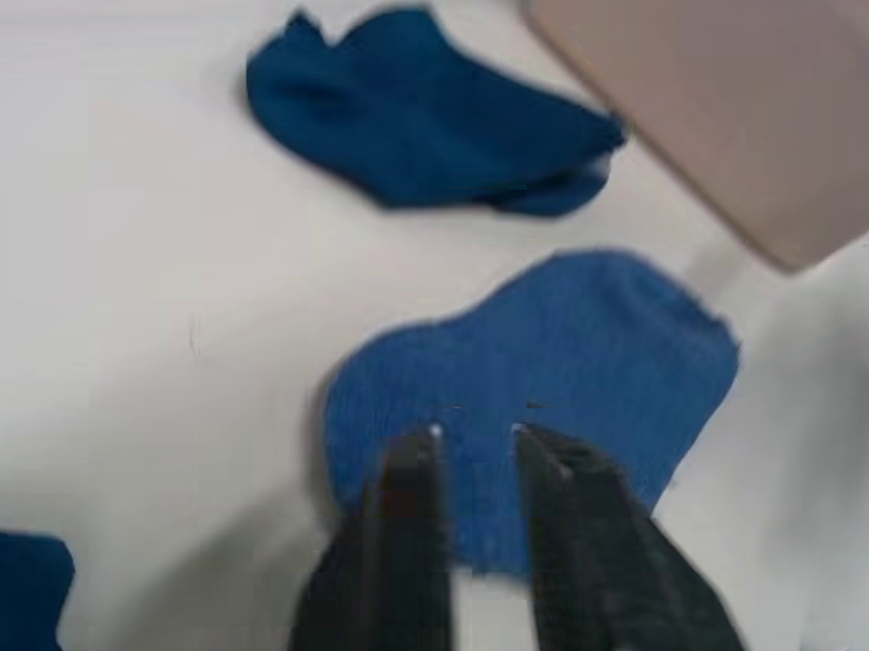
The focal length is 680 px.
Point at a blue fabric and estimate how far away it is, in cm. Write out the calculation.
Pixel: (389, 108)
Endpoints: (280, 35), (577, 207)
Size in pixels = √((577 − 280)² + (207 − 35)²) = 343 px
Real size ≈ 13.6 cm
Depth = focal length × real size / size in pixels = 680 × 13.6 / 343 = 27.0 cm
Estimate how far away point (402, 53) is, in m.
0.26
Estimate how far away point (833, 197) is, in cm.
32.1
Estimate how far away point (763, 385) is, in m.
0.27
